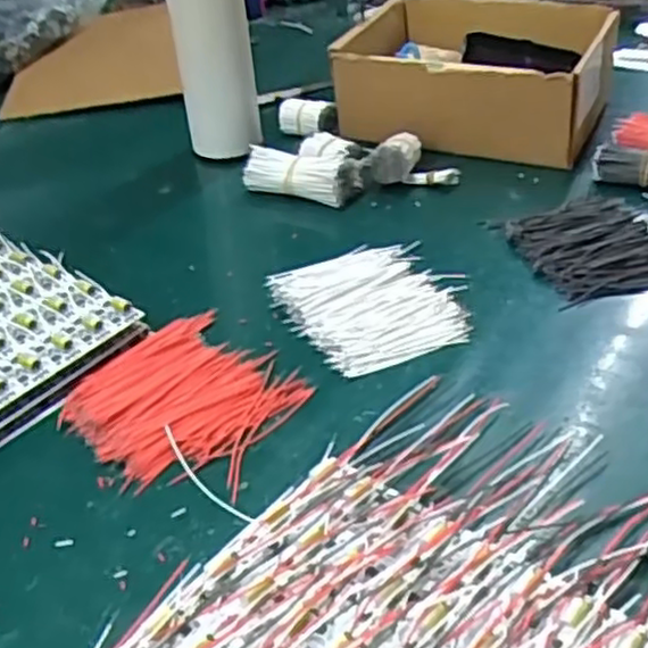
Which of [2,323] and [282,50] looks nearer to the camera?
[2,323]

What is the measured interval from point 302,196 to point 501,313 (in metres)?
0.22

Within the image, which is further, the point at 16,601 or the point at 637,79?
the point at 637,79

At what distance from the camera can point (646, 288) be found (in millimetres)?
513

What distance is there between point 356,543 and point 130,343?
218mm

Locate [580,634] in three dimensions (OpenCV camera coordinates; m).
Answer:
(0.101, 0.122, 0.322)

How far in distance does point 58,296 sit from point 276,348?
150mm

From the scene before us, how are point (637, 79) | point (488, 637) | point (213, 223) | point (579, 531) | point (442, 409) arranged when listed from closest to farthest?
point (488, 637), point (579, 531), point (442, 409), point (213, 223), point (637, 79)

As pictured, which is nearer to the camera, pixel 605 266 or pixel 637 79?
pixel 605 266

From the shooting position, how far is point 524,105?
63.4cm

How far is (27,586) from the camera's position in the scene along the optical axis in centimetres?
37.2

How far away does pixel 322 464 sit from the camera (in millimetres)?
406

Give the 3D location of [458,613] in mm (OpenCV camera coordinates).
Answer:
(55, 118, 335)

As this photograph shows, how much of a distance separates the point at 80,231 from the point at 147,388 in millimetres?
234

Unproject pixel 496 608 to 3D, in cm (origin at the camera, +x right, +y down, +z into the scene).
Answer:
(7.0, 11.5, 33.3)

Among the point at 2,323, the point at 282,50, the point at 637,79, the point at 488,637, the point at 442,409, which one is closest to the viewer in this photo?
the point at 488,637

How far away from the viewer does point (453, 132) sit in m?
0.69

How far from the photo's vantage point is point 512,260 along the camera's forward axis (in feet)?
1.83

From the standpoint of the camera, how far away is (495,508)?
1.243 ft

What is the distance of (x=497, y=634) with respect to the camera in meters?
0.33

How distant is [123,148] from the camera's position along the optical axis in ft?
2.53

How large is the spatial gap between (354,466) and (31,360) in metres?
0.20

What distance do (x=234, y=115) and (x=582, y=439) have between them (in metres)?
0.45
